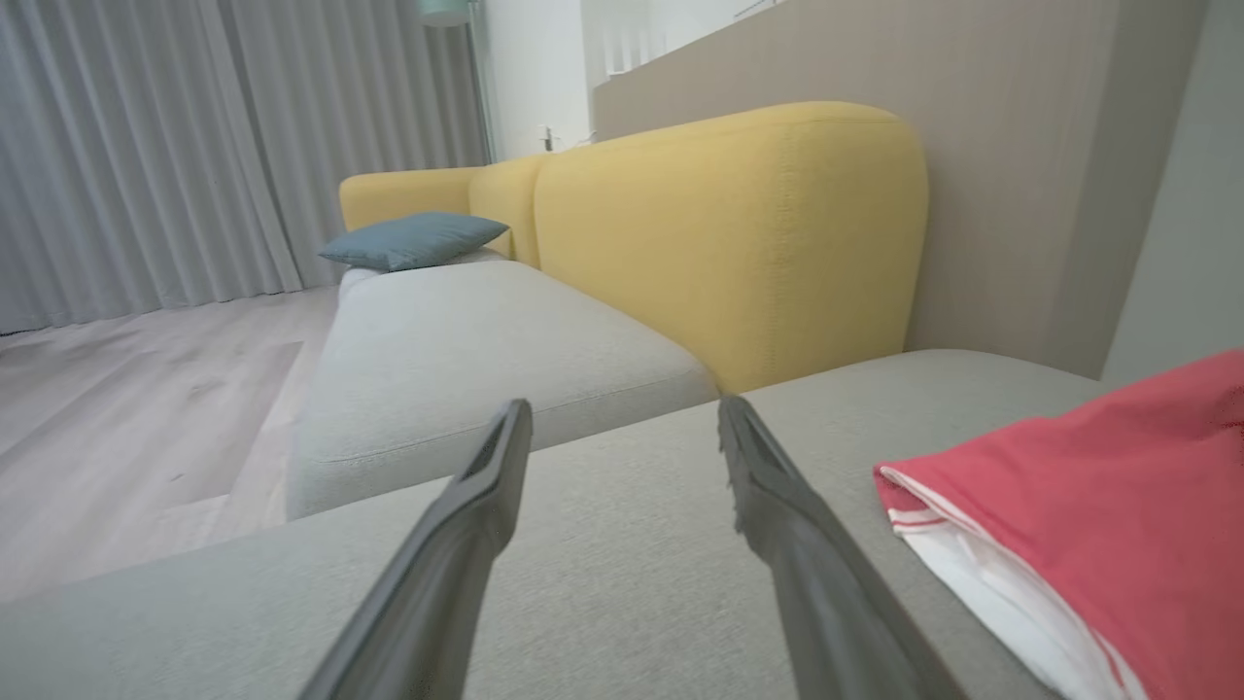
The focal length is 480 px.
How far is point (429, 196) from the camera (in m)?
2.52
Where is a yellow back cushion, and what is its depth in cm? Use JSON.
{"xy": [732, 225], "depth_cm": 65.4}
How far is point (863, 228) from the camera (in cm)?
63.0
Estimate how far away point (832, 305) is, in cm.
65.3
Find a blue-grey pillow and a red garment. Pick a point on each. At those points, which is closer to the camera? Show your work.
Blue-grey pillow: pixel (416, 241), depth ≈ 151.5 cm
Red garment: pixel (1103, 487), depth ≈ 23.5 cm
Depths: 23.5 < 151.5
Closer: red garment
